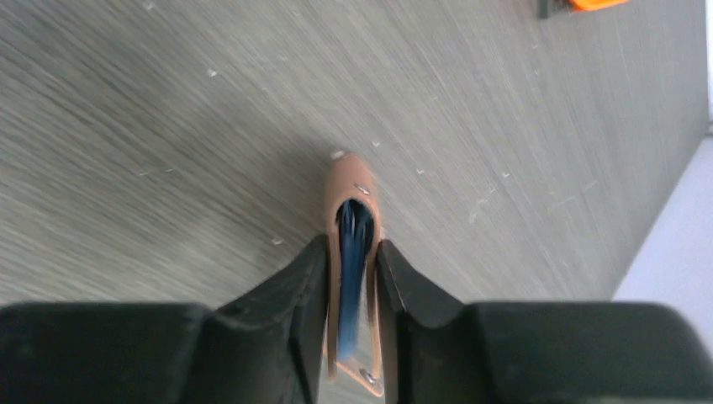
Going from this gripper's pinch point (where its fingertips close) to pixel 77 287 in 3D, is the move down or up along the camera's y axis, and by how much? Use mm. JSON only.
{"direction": "down", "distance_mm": 21}

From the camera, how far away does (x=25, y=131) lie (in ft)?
0.461

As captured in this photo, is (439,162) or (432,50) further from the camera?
(439,162)

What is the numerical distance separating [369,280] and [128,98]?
12.9 cm

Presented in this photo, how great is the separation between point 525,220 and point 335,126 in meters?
0.234

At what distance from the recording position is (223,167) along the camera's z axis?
185 mm

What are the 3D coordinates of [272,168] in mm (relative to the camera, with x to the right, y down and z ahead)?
(-47, -19, 200)

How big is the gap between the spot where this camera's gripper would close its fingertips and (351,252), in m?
0.012

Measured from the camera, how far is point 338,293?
13.2 centimetres

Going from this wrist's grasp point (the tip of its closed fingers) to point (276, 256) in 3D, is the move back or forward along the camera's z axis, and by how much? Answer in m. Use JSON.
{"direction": "forward", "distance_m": 0.064}

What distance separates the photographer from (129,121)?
0.519 feet

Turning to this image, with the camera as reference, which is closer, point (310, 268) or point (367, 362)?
point (310, 268)

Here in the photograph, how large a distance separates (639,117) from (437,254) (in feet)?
1.158

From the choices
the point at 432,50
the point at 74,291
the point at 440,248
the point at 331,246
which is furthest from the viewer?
the point at 440,248

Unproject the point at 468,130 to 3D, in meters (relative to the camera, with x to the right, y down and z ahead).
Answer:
(0.085, -0.056, 0.279)

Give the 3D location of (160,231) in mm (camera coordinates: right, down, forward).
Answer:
(-96, 13, 176)

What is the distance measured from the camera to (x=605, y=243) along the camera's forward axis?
48.2 cm

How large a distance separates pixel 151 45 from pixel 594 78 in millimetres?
393

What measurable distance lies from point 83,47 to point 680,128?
709mm

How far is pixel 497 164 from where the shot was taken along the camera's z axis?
309 mm

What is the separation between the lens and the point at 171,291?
0.607 ft

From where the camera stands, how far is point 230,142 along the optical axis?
0.184 meters

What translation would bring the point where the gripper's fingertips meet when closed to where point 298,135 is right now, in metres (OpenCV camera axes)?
(-0.030, -0.054, 0.054)

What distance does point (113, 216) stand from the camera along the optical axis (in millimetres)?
163

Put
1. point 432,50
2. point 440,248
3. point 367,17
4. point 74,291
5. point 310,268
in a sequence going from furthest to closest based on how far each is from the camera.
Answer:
point 440,248
point 432,50
point 367,17
point 74,291
point 310,268

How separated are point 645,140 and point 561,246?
20.7cm
